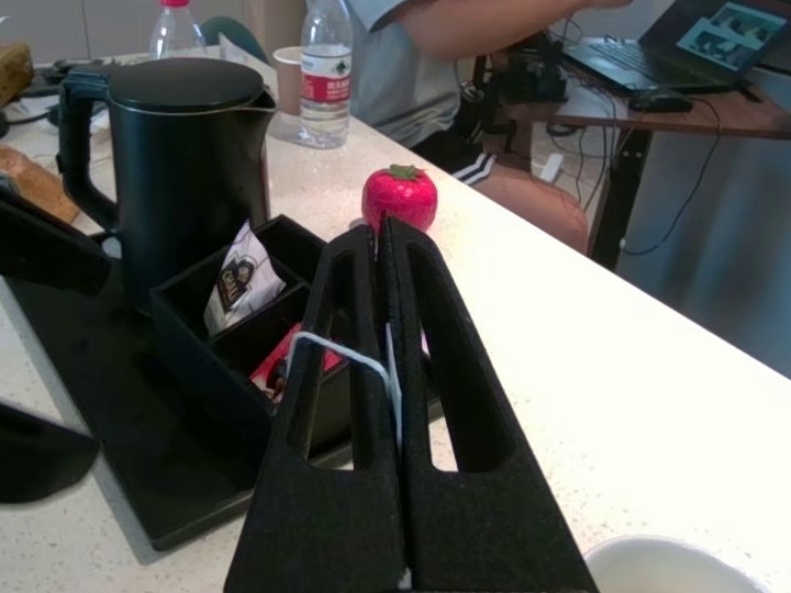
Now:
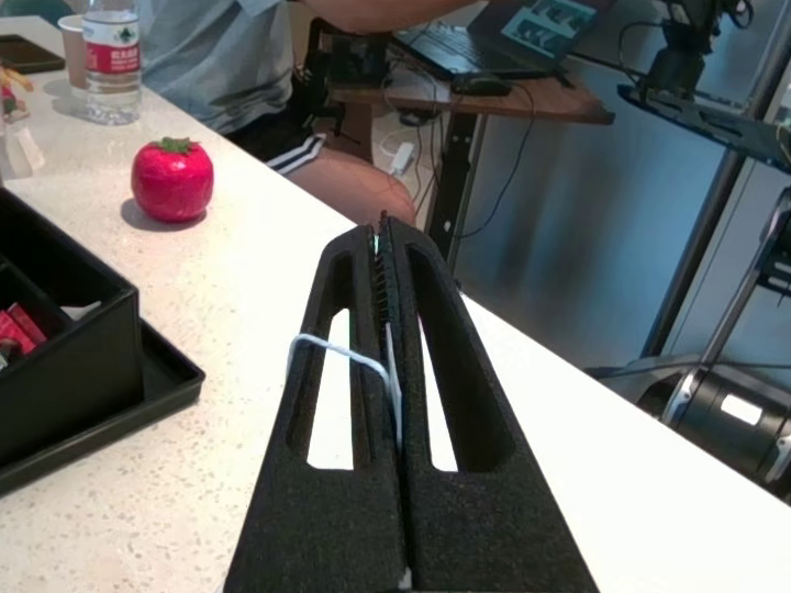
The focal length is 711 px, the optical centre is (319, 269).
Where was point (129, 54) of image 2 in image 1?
[342, 84]
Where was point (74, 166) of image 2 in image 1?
[297, 188]
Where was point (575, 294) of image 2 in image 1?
[749, 314]
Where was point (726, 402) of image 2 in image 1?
out of view
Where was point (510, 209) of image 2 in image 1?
[677, 224]
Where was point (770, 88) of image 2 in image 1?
out of view
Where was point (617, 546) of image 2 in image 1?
out of view
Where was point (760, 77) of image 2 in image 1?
out of view
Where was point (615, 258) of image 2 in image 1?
out of view
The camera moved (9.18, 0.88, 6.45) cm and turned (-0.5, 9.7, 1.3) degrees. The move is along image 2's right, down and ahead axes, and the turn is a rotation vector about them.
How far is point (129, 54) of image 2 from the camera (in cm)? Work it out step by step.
Same point in image 1: (342, 84)
Lens distortion: small
Without the rotation = (342, 84) rotated by (0.5, -9.7, -1.3) degrees = (217, 76)
Parallax in x = 217 - 129 = 88 px
Pixels from centre = 217 - 319 = -102 px
Depth = (focal length * move right - pixels from centre * move ahead) / parallax = (711 * 9.18 - (-102) * 6.45) / 88 = (6526.98 - (-657.9)) / 88 = 7184.88 / 88 = 81.6 cm
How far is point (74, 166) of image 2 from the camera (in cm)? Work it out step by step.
Same point in image 1: (297, 188)
Lens distortion: small
Without the rotation = (297, 188) rotated by (0.5, -9.7, -1.3) degrees = (173, 182)
Parallax in x = 173 - 74 = 99 px
Pixels from centre = 173 - 319 = -146 px
Depth = (focal length * move right - pixels from centre * move ahead) / parallax = (711 * 9.18 - (-146) * 6.45) / 99 = (6526.98 - (-941.7)) / 99 = 7468.68 / 99 = 75.4 cm
